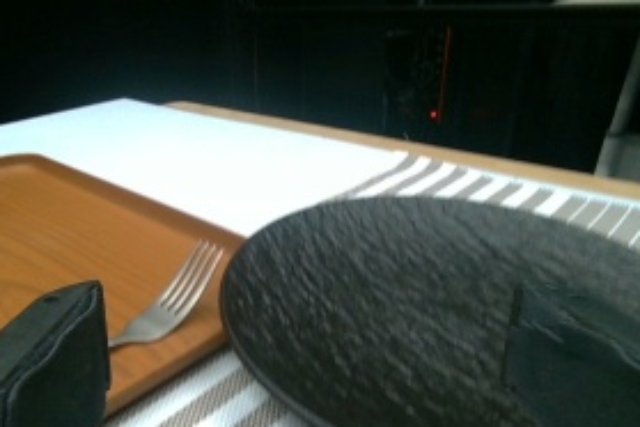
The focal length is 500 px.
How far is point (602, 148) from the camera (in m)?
1.452
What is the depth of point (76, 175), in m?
0.431
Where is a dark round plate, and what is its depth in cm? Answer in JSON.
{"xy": [368, 288], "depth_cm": 24.7}
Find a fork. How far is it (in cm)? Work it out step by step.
Position in the image: (147, 327)
Edges: (132, 344), (221, 248)
Size in the image = √((221 − 132)² + (344 − 248)²) = 131 px
True size ≈ 7.0 cm
Distance from the camera = focal length × true size / size in the image = 500 × 7.0 / 131 = 26.7 cm
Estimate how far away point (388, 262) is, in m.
0.265
